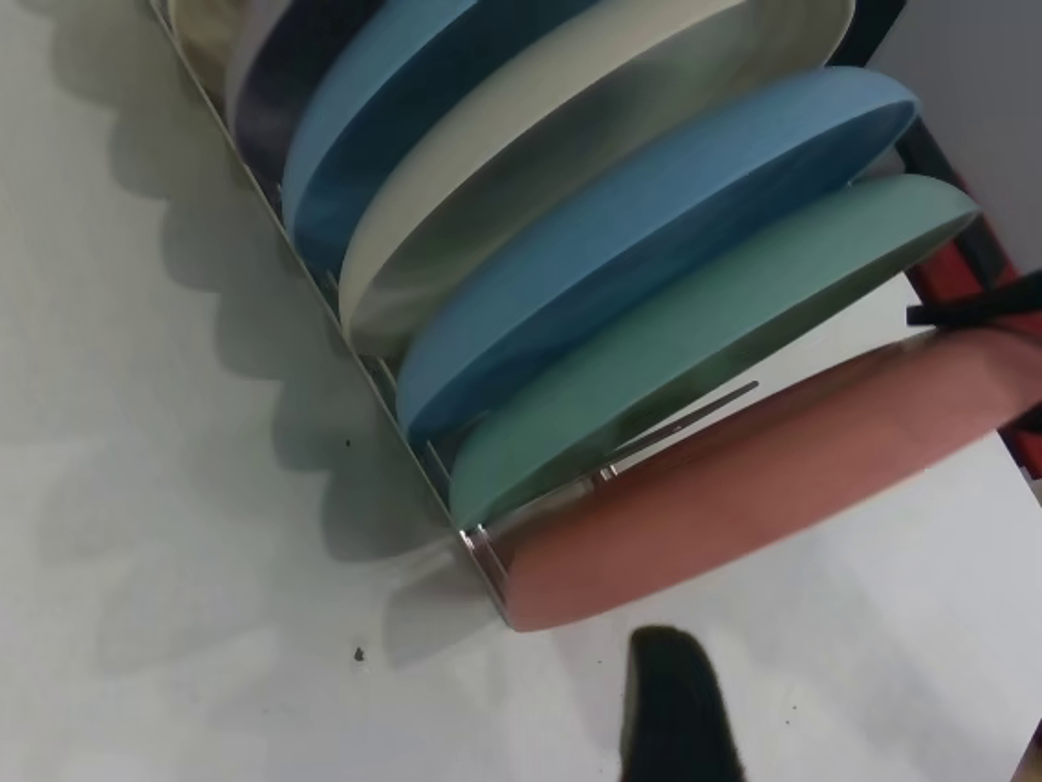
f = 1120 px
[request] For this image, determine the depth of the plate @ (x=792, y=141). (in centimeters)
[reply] 28.8 centimeters
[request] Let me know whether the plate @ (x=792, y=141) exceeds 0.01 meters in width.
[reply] Yes
